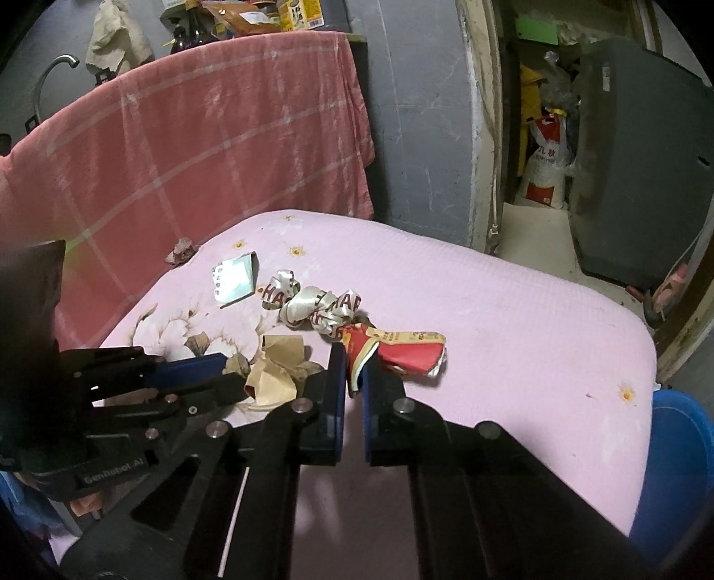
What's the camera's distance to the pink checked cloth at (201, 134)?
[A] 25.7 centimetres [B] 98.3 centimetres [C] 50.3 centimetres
[A]

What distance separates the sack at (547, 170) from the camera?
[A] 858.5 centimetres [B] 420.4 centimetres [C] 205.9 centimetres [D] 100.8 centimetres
[D]

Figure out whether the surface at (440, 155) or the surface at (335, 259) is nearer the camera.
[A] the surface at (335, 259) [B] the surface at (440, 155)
[A]

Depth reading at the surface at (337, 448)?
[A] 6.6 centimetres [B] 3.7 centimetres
[A]

